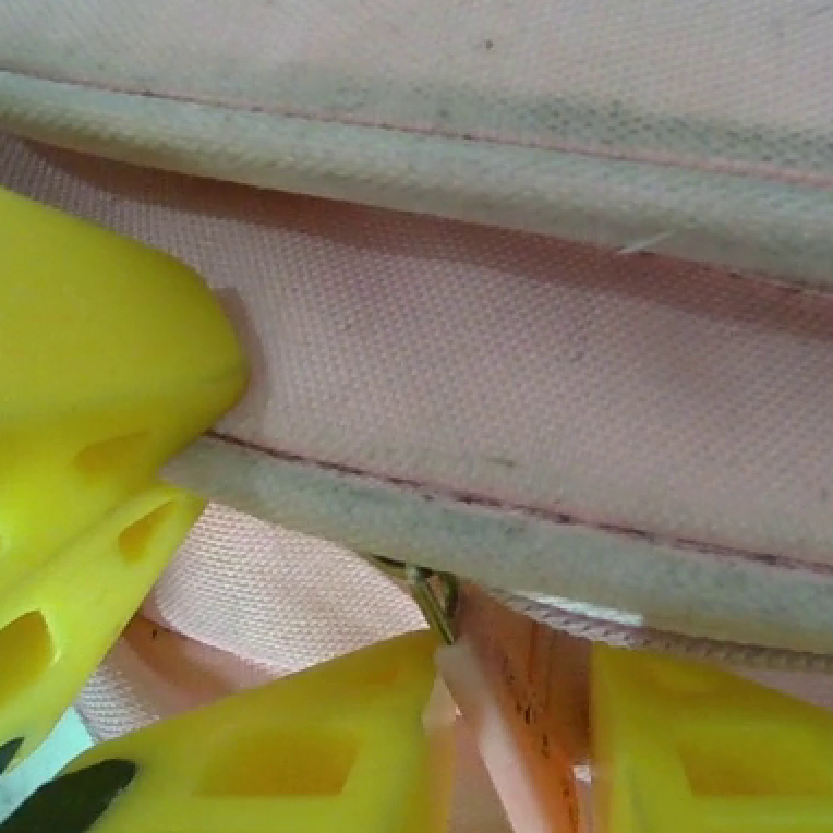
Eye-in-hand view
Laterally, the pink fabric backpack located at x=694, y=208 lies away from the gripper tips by 1.2 centimeters to the right.
